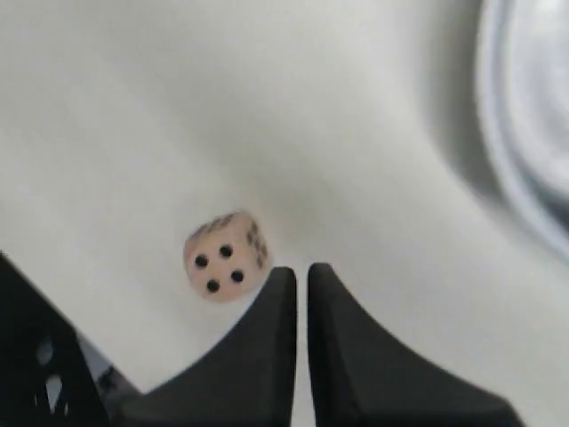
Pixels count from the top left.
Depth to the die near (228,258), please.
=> Somewhere near 0.180 m.
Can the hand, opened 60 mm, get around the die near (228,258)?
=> yes
